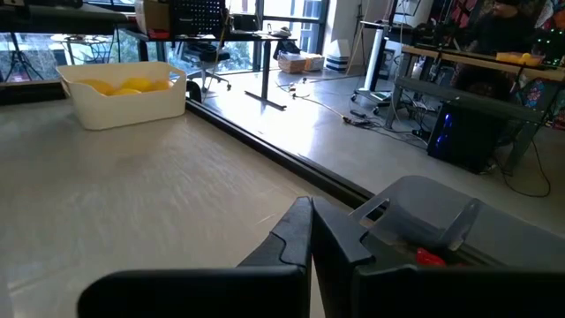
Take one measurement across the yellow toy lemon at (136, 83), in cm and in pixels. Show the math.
Physical span ≈ 5.0 cm
Opposite edges: (124, 82), (150, 85)
Span in pixels = √((150 − 124)² + (85 − 82)²) = 26 px
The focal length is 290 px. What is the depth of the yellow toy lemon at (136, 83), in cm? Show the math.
Depth = focal length × physical span / span in pixels = 290 × 5.0 / 26 = 55.8 cm
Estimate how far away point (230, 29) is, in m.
2.50
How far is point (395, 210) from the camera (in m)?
0.28
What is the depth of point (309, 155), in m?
2.35
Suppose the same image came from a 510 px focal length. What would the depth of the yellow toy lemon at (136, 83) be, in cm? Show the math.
Depth = focal length × physical span / span in pixels = 510 × 5.0 / 26 = 98.1 cm
